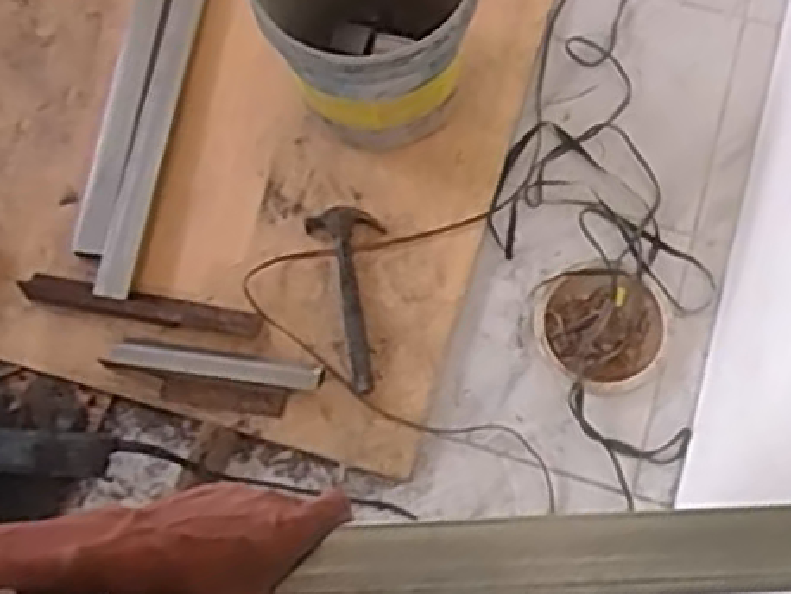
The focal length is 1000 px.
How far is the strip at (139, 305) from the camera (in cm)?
147.9
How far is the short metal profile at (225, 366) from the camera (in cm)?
143.4
